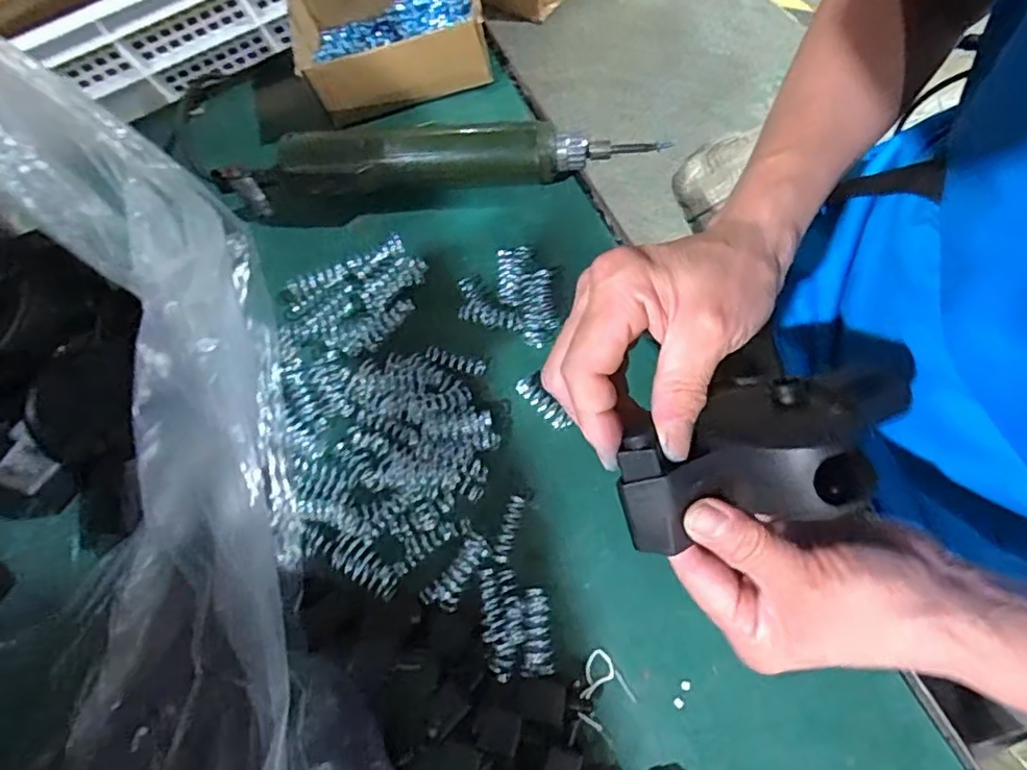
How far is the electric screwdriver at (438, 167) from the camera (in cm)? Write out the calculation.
Edges: (217, 189), (660, 144)
True size across the view ≈ 30.6 cm
Size in the image = √((660 - 217)² + (189 - 144)²) = 445 px
Focal length ≈ 640 px
Distance from the camera = focal length × true size / size in the image = 640 × 30.6 / 445 = 44.0 cm
